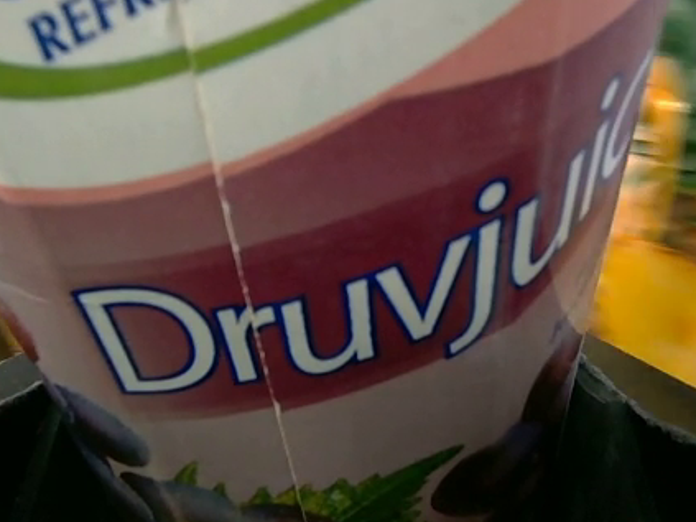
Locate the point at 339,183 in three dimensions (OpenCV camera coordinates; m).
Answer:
(-0.001, -0.006, 0.049)

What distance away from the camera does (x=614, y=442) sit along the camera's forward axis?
7.8 centimetres

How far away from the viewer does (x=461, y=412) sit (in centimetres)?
6.9

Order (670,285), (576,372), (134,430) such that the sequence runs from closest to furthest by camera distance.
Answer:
(134,430) < (576,372) < (670,285)

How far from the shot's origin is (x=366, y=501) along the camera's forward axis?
0.074 m

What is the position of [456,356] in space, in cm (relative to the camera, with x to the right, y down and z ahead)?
(1.1, 0.9, 6.3)

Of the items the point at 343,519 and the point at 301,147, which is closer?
the point at 301,147

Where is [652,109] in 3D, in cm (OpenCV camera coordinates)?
(8.4, -4.2, 17.1)

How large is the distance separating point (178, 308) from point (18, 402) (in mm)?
37

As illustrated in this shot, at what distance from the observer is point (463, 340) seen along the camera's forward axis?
62mm

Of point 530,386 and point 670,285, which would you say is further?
point 670,285

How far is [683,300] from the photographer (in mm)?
189

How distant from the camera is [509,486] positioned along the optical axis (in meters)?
0.084

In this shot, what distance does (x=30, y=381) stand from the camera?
0.088 meters

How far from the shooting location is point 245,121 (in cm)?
4.6

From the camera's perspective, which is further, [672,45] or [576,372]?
[672,45]

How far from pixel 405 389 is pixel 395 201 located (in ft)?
0.071

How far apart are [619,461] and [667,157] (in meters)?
0.123

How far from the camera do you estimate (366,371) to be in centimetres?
6.1

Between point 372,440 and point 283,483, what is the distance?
0.011m

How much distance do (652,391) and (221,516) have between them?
0.187ft

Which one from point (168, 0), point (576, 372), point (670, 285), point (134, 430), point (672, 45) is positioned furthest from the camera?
point (670, 285)

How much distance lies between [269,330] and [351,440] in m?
0.017
